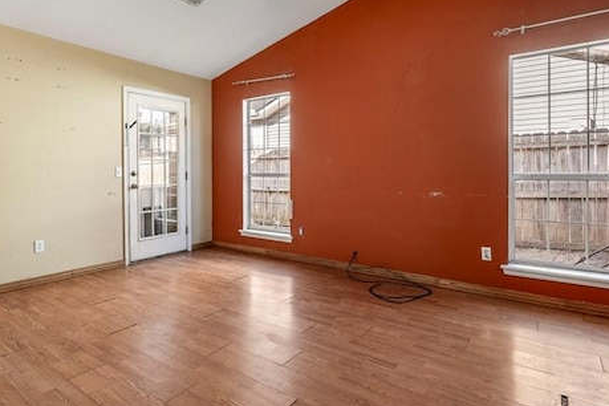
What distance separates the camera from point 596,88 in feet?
9.47

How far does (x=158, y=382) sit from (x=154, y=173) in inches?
124

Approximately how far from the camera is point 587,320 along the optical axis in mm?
2856

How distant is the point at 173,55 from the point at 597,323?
4961 mm

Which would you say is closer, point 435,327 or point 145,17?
point 435,327

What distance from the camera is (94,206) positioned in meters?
3.87

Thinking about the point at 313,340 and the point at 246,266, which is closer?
the point at 313,340

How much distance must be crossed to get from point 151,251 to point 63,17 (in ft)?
9.32

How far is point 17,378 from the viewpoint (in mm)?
1929

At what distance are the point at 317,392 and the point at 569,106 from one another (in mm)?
3037

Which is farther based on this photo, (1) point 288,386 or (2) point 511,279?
(2) point 511,279

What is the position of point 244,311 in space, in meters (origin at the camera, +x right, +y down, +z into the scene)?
(-0.50, 0.88, 2.90)

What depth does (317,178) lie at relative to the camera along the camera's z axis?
4247 millimetres

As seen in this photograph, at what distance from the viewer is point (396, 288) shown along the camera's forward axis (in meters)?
3.52

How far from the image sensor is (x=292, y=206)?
4.48m

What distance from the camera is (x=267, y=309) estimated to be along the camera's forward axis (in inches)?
116

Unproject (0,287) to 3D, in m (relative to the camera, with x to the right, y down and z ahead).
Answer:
(-2.91, 0.79, 3.20)

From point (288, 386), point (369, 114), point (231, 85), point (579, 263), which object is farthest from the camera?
point (231, 85)

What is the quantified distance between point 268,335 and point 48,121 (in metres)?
3.14

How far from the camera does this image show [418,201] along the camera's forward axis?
362 centimetres

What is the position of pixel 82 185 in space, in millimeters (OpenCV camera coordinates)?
(-2514, -211, 3743)

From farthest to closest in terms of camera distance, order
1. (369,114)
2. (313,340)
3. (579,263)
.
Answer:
(369,114)
(579,263)
(313,340)

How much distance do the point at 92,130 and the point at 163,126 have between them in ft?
3.16
